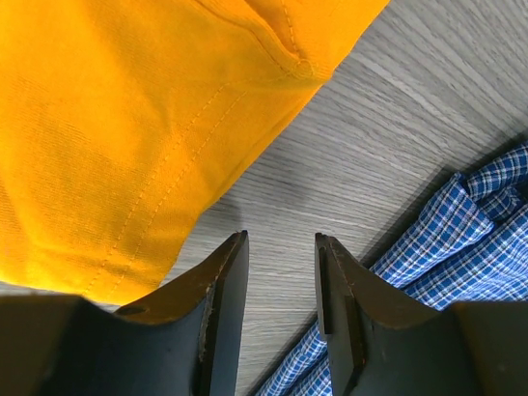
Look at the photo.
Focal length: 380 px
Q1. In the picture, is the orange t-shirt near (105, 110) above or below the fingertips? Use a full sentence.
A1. The orange t-shirt near (105, 110) appears above the fingertips in the picture.

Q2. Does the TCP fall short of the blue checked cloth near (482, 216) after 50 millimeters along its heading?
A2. No

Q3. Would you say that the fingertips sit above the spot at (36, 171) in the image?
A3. No.

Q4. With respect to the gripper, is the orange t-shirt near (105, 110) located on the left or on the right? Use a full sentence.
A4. Aligning the TCP with the orange t-shirt near (105, 110) requires a shift to the left.

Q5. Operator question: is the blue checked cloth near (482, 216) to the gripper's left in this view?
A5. No

